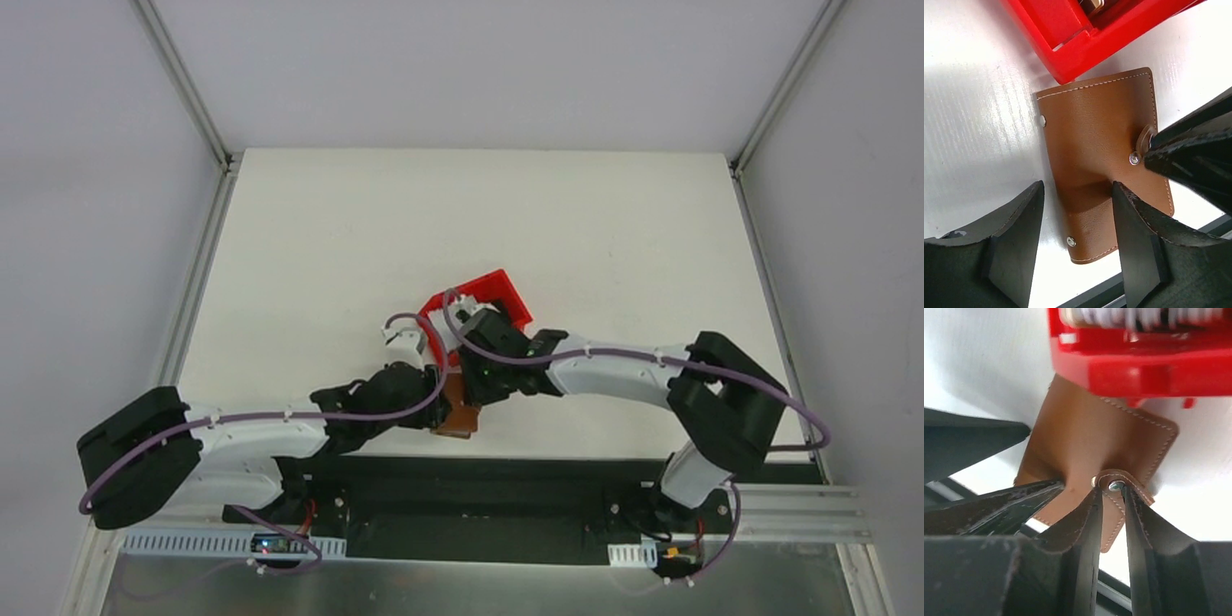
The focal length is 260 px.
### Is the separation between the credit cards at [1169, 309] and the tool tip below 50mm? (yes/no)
No

